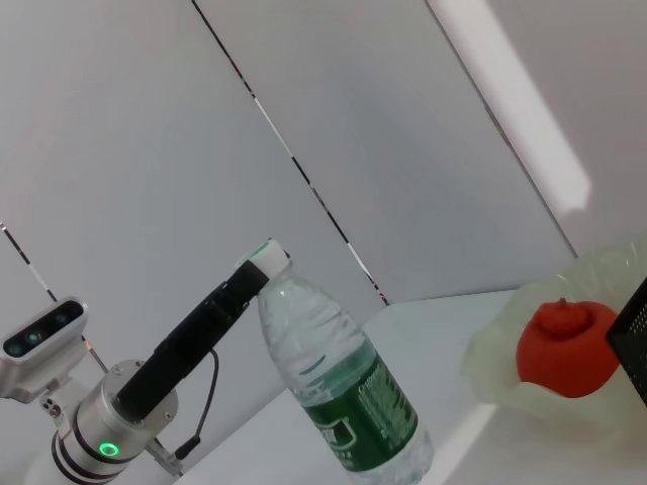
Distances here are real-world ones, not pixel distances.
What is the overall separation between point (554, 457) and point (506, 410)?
0.285ft

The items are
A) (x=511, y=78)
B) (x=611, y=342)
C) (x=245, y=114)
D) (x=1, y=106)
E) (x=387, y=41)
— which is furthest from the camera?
(x=245, y=114)

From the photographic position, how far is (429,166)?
29.18 inches

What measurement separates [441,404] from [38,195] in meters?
0.58

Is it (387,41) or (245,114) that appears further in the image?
(245,114)

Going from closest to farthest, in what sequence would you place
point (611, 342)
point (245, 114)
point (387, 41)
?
point (611, 342)
point (387, 41)
point (245, 114)

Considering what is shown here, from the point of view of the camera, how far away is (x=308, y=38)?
77.9 centimetres

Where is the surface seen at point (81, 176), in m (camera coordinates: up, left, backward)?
(0.092, 0.338, -0.839)

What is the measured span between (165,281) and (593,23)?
2.059ft

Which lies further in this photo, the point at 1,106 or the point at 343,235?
the point at 343,235

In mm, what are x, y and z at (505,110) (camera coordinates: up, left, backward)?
(132, -173, -608)

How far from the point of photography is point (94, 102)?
85.3 cm

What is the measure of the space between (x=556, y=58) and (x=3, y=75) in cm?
68.5

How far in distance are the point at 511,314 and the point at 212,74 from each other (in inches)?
23.61

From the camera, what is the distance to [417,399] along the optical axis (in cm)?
62.3

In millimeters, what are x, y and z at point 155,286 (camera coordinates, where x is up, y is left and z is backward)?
(-60, 247, -866)

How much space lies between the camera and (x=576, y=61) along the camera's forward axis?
0.52 meters

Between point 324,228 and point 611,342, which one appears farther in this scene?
point 324,228

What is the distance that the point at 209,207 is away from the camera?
2.974ft

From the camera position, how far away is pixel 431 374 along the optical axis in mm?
661

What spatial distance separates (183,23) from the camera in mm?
914

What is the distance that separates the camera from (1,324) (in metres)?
0.78

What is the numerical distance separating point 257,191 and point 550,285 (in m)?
0.51
